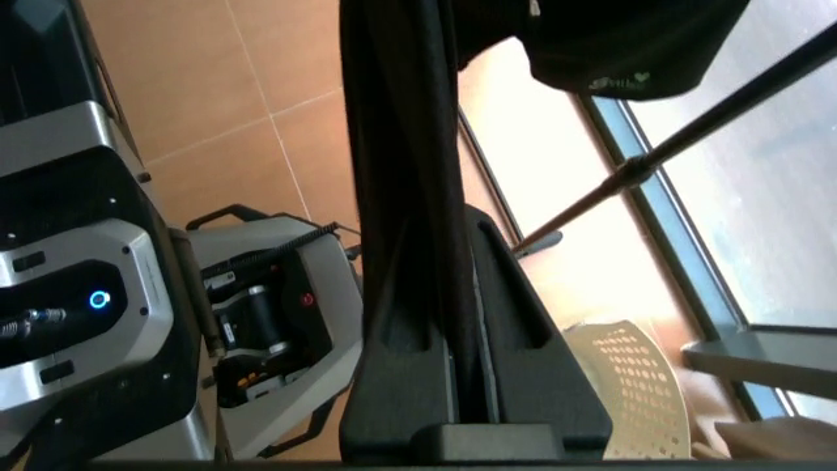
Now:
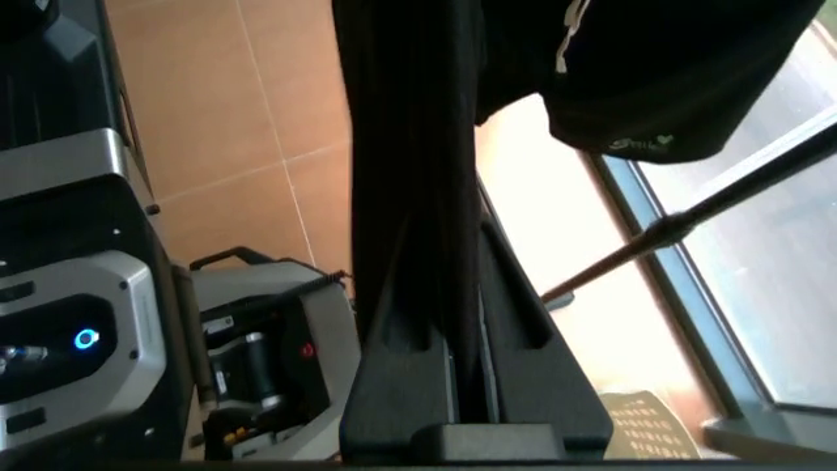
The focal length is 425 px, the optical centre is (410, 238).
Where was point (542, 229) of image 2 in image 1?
[530, 171]
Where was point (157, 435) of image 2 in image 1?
[173, 379]
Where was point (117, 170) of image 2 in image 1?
[105, 142]
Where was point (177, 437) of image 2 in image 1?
[191, 380]
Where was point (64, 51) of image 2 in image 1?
[34, 23]
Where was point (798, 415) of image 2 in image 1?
[770, 334]
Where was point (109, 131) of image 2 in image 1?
[91, 104]
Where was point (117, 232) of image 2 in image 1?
[113, 201]
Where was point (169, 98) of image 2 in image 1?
[146, 55]
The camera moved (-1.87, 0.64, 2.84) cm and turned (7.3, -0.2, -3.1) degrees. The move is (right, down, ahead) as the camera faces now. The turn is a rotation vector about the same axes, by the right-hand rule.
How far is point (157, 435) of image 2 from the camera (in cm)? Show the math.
Match in image 1: (173, 379)
Lens distortion: small
Corrected for the turn = (173, 379) rotated by (-7.3, 0.2, 3.1) degrees = (154, 428)
Parallax in y = 428 − 435 = -7 px, too small to triangulate
Depth ≈ 33.8 cm
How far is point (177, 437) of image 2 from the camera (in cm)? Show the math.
Match in image 1: (191, 380)
Lens distortion: small
Corrected for the turn = (191, 380) rotated by (-7.3, 0.2, 3.1) degrees = (172, 430)
Parallax in y = 430 − 437 = -7 px, too small to triangulate
Depth ≈ 33.7 cm
